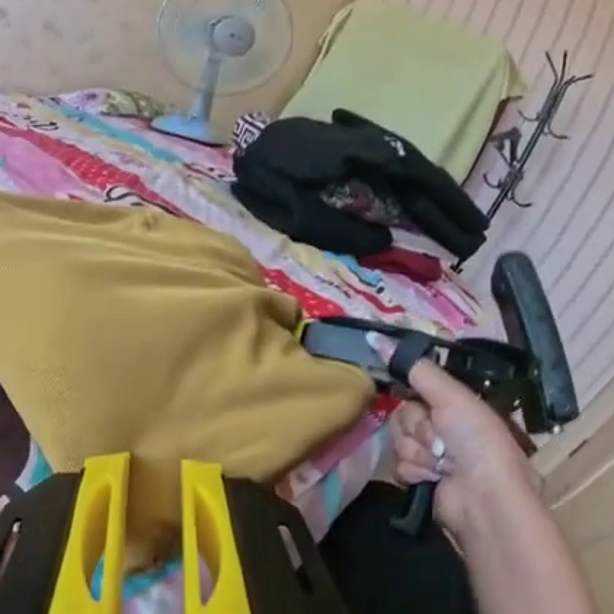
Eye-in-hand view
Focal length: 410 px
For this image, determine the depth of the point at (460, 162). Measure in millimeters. It's 2271 millimeters away.
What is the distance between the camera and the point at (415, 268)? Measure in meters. About 1.077 meters.
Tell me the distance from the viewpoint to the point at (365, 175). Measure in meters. Somewhere near 0.841 meters.
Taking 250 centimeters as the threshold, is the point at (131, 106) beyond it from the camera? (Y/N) N.
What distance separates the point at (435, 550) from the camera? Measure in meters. 0.310 meters, roughly.
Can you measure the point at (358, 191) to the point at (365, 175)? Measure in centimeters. Best guess: 3.8 centimeters.
